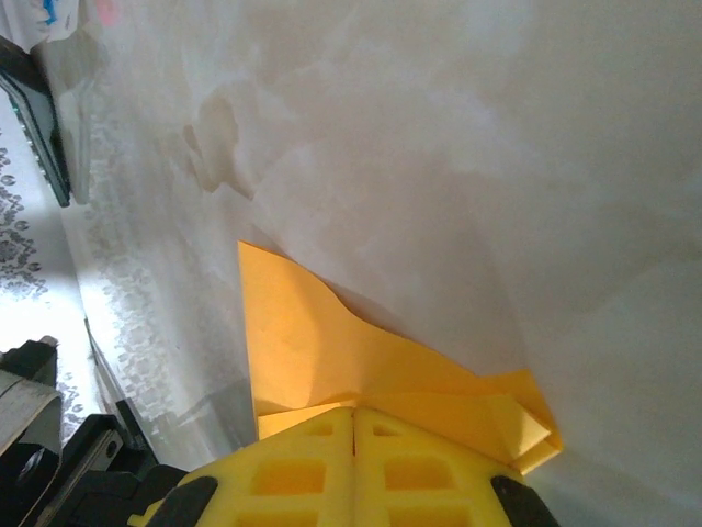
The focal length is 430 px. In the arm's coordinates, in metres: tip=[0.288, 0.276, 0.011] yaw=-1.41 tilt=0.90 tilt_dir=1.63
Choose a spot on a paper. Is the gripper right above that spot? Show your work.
Paper: pixel (318, 359)
Where the gripper would land: (369, 422)
Error right in the picture: about -0.016 m
Error up in the picture: about 0.010 m
Picture right, in the arm's axes = (cos(yaw), sin(yaw)) = (cos(-1.41), sin(-1.41)) = (0.160, -0.987)
Picture up, in the arm's axes = (-sin(yaw), cos(yaw)) = (0.987, 0.160)
Move = error right * picture right + error up * picture up = -0.016 * (0.160, -0.987) + 0.010 * (0.987, 0.160) = (0.007, 0.017) m
Goal = tip + move = (0.288, 0.276) + (0.007, 0.017) = (0.295, 0.293) m
Distance to move = sqrt(0.007^2 + 0.017^2) = 0.018 m
Lined up (within 0.02 m)? 0.018 < 0.02, so yes
